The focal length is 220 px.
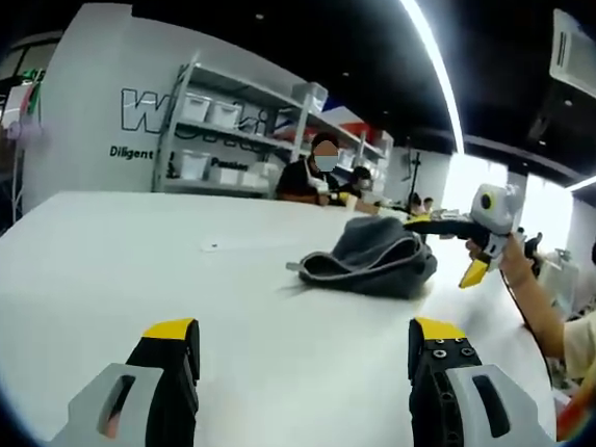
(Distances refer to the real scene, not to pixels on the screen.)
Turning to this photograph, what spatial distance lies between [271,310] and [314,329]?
0.177 ft

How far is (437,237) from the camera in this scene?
119.8 centimetres

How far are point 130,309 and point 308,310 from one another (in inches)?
8.05

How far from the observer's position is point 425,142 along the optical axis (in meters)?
5.165

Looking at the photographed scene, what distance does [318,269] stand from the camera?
32.9 centimetres

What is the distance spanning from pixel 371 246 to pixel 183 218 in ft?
1.492

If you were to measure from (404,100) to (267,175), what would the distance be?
304.7 cm

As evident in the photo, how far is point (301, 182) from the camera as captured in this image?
1593 mm

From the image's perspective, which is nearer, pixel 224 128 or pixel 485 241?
pixel 485 241

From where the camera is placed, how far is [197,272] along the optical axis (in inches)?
10.99

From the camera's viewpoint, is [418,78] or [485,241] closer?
[485,241]

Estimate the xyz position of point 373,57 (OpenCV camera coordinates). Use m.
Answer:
(1.020, -2.268, 2.250)

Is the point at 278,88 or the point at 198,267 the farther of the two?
the point at 278,88

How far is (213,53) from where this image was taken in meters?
2.003

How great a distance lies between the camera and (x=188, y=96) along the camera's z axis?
1542 mm

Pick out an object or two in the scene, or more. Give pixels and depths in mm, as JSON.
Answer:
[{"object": "white table", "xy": [122, 257], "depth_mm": 249}, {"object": "grey towel", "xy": [366, 261], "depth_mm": 346}]

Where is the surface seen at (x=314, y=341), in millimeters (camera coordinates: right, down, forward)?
(16, 118, 198)

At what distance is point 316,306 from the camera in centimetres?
26.6
